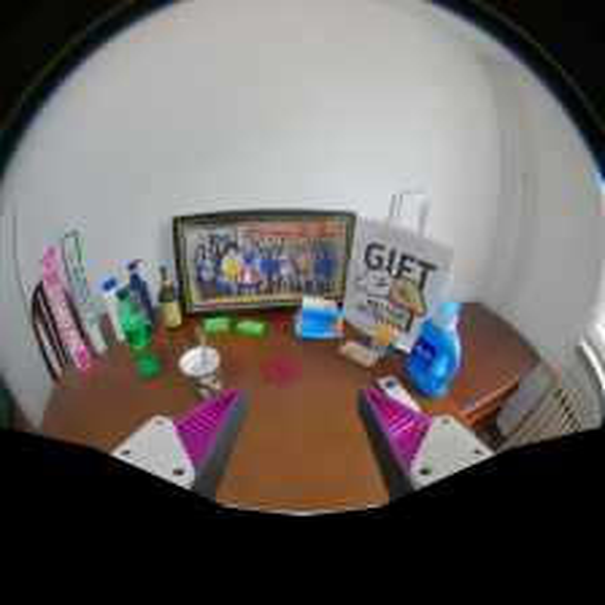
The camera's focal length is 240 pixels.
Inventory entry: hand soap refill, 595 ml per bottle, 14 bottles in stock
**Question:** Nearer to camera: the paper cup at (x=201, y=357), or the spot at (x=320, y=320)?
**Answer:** paper cup

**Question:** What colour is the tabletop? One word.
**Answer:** Brown

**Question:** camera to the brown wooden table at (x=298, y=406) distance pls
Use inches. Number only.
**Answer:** 19.5

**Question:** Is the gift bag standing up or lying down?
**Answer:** The gift bag is standing upright.

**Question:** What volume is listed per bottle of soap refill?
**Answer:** 595 ml

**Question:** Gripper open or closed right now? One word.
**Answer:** Open

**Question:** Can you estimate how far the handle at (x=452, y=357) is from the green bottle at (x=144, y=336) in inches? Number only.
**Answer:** 28.8

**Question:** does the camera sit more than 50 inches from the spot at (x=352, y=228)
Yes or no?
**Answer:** No

